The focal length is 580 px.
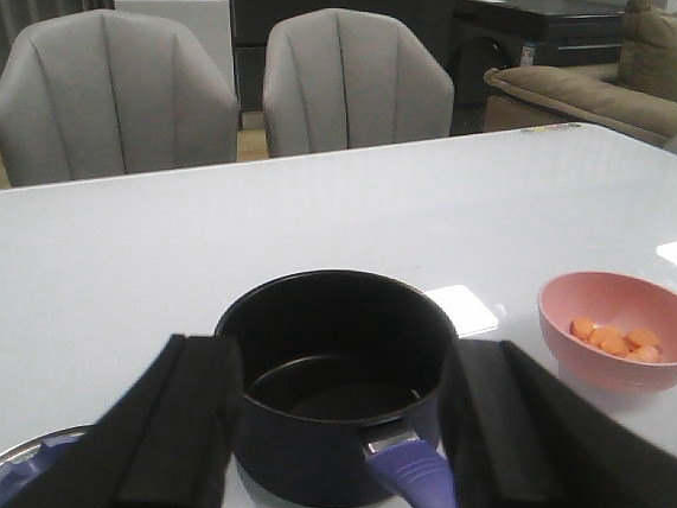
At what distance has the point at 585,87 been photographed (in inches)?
65.33

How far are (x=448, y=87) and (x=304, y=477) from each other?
3.867ft

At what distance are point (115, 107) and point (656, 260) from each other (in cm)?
109.6

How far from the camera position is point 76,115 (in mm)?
1227

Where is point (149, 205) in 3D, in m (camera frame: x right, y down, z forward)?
(-0.254, -0.065, 0.784)

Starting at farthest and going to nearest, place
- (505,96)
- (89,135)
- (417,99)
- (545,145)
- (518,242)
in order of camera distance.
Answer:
(505,96), (417,99), (89,135), (545,145), (518,242)

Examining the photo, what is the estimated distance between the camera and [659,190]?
0.866m

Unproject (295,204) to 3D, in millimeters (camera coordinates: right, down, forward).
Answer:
(-59, -68, 797)

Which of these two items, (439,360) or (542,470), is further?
(439,360)

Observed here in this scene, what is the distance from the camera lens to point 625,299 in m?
0.531

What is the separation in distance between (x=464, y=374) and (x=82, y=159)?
4.290ft

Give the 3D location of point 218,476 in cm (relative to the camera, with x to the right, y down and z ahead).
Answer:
(-1.9, 3.4, 9.2)

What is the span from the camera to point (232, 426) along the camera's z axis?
0.335 feet

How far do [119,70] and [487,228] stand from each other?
91.5cm

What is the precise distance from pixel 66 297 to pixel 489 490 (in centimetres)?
59.2

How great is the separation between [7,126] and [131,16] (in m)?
0.367

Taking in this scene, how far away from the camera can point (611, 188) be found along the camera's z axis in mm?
872

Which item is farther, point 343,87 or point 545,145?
point 343,87

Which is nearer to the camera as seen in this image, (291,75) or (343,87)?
(291,75)

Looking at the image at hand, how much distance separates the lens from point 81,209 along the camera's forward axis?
77.2 cm

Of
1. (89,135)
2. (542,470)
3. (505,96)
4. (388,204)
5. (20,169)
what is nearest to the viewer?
(542,470)

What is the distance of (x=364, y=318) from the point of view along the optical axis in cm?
48.3

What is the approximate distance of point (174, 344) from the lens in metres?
0.104
